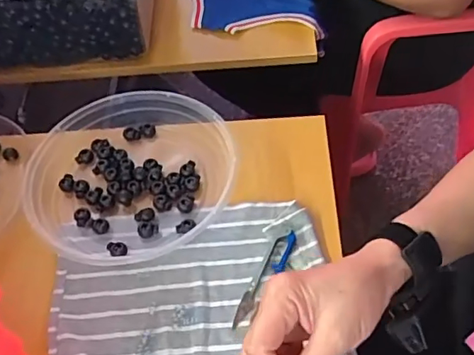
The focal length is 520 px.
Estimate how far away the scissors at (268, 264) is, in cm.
47.0
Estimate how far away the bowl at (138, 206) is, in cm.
53.0
